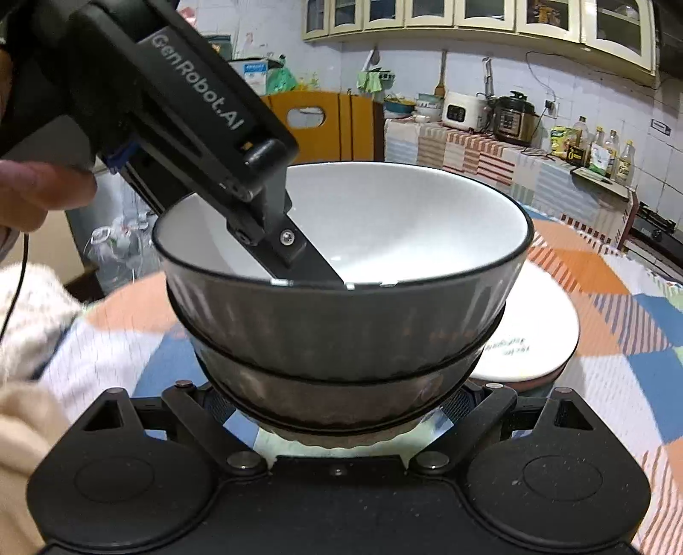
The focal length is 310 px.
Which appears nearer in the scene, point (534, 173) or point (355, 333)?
point (355, 333)

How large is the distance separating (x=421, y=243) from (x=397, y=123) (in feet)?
5.605

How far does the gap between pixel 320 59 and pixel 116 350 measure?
274.0 centimetres

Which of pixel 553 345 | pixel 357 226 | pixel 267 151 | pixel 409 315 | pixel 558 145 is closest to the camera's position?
pixel 409 315

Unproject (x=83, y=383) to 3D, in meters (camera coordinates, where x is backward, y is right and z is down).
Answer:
(-0.214, -0.231, 0.078)

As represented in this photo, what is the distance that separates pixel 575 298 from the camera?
33.8 cm

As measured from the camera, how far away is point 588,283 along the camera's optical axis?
36.8 cm

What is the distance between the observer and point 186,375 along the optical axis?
24.2 centimetres

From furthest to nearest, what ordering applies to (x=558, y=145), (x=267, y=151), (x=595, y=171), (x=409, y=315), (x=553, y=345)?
(x=558, y=145) → (x=595, y=171) → (x=553, y=345) → (x=267, y=151) → (x=409, y=315)

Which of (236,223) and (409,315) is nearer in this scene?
(409,315)

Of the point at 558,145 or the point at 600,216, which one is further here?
the point at 558,145

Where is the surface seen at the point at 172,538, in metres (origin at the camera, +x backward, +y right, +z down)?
(-0.034, -0.026, 0.038)

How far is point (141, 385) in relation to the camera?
0.224 meters

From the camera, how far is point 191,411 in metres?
0.073

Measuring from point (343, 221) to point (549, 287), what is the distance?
0.248 meters

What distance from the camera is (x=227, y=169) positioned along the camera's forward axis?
79 mm

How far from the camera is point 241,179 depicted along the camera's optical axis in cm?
8.1

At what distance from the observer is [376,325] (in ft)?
0.184

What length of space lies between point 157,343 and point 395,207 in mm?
250

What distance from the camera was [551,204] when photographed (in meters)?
1.099

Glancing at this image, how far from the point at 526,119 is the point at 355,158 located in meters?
1.164

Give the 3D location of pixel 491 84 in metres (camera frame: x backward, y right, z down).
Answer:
(-1.383, 0.886, -1.230)

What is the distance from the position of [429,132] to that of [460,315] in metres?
1.670
